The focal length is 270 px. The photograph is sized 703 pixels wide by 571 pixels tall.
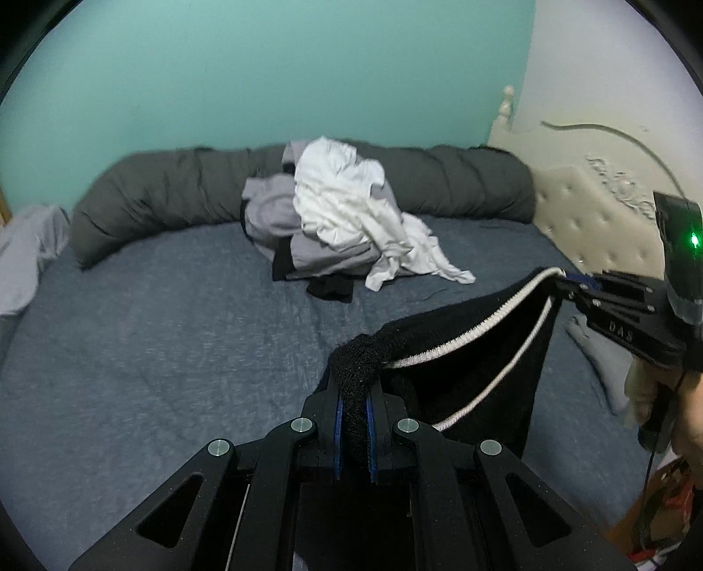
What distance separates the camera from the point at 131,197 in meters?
0.536

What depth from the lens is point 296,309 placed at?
0.556 metres

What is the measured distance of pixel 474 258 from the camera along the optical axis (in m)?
0.767

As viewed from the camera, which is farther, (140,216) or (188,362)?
(140,216)

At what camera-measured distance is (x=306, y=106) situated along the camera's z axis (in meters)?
0.830

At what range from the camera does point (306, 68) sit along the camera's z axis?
2.345ft

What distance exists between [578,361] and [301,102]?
123.2 cm

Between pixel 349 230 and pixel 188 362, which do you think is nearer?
pixel 188 362

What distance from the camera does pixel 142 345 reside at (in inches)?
16.77

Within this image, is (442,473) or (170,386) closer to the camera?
(442,473)

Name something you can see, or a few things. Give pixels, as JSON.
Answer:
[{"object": "black garment", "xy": [483, 364]}]

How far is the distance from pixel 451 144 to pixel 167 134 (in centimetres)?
123.9

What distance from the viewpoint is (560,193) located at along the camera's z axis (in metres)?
0.767

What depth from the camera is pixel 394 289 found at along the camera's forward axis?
25.08 inches

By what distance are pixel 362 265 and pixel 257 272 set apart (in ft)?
0.812

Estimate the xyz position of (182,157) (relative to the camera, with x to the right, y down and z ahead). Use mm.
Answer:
(-557, -454, 661)

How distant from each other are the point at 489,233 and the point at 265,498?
1015mm

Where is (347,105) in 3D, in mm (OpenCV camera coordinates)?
(-25, -752, 865)
